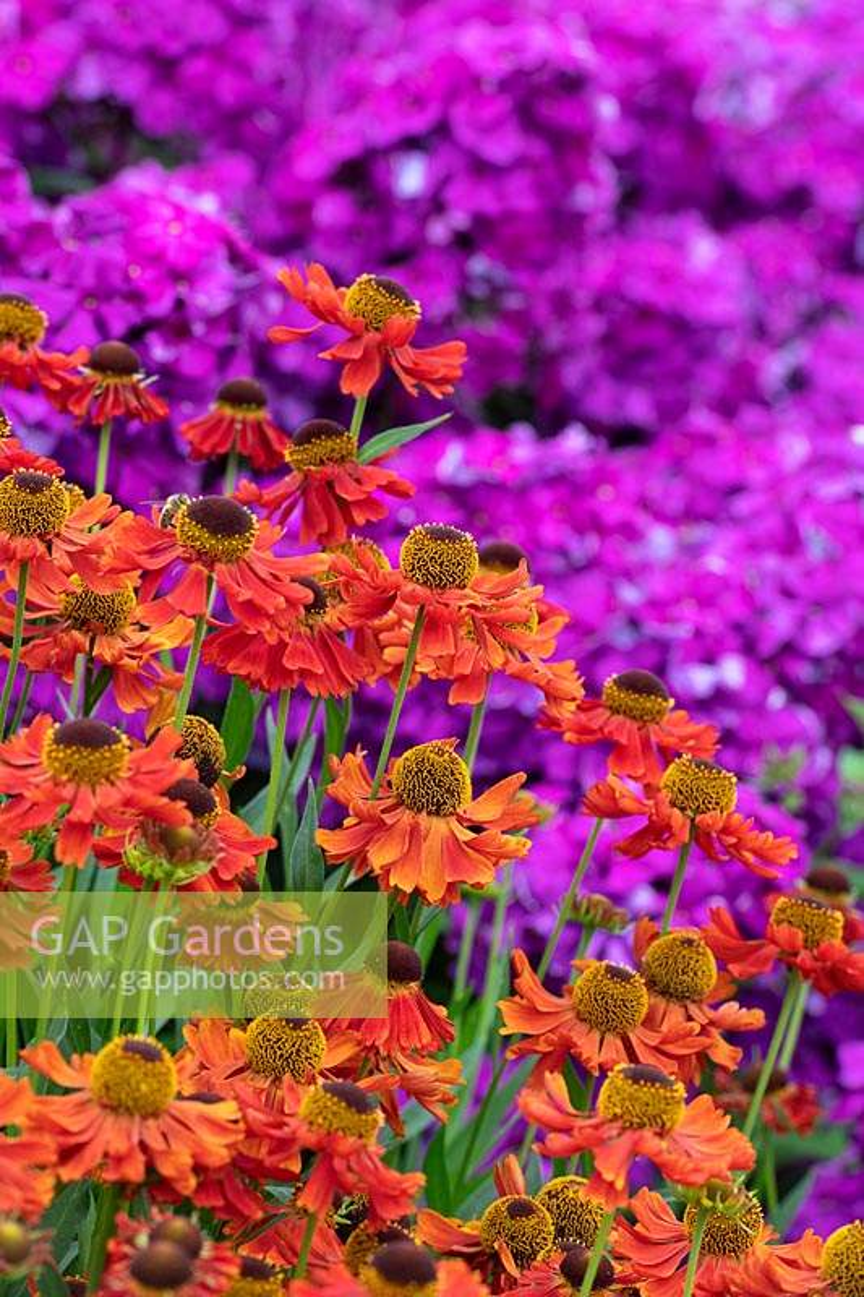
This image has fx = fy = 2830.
1. depth check: the orange daisy-like flower seen at (639, 1130) beyond the green leaf seen at (397, 438)?
No.
2. Is the slender green stem seen at (397, 702) less than 40 cm from the camera?
No.
3. How far away does the yellow pollen disc seen at (133, 1077) sit from the point where this was shot (cm)? Number only.
57.4
4. how far away is the point at (487, 822) from the camera in this shot
Report lengths in cm. Number only.
68.3
